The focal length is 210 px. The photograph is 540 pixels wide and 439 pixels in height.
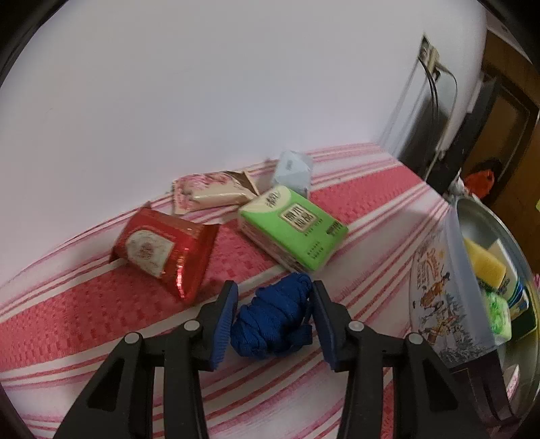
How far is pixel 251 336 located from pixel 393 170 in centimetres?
32.0

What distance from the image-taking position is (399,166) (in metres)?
0.306

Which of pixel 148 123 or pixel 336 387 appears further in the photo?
pixel 148 123

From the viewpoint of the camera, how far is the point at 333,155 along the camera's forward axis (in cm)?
26.6

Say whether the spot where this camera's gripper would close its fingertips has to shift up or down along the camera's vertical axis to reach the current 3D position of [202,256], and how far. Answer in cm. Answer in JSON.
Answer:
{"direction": "up", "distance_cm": 2.0}

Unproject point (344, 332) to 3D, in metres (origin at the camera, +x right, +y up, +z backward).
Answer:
(0.028, -0.039, -0.071)

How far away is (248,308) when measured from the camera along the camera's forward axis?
10.0cm

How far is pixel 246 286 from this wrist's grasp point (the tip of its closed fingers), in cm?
1.6

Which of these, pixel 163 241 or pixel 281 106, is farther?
pixel 281 106

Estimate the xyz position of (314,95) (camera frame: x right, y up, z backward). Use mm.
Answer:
(50, 160, -205)

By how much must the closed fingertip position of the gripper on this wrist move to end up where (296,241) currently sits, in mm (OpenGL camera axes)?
(16, 29, 0)

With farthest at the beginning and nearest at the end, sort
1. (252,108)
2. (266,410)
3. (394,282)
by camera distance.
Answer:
(252,108), (394,282), (266,410)

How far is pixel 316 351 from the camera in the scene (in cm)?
10.9

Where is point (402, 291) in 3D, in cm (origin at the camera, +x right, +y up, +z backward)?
(10.9, -5.0, -14.6)

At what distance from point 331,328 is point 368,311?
7.5 centimetres

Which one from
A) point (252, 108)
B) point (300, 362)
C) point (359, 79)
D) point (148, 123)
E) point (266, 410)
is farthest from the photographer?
point (359, 79)

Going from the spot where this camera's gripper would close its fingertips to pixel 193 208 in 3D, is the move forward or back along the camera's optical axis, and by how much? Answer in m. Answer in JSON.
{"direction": "forward", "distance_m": 0.031}

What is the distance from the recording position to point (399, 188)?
25.3 centimetres

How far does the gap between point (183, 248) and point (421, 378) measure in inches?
5.16

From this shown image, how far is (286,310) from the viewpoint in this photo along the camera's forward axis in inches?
3.83

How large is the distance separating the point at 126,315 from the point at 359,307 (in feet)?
0.514

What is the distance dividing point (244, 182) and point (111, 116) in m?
0.133

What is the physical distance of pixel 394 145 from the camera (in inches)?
18.28

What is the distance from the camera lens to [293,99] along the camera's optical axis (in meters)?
0.194

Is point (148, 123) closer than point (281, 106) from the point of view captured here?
Yes

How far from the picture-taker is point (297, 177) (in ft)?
0.594

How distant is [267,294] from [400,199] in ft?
0.742
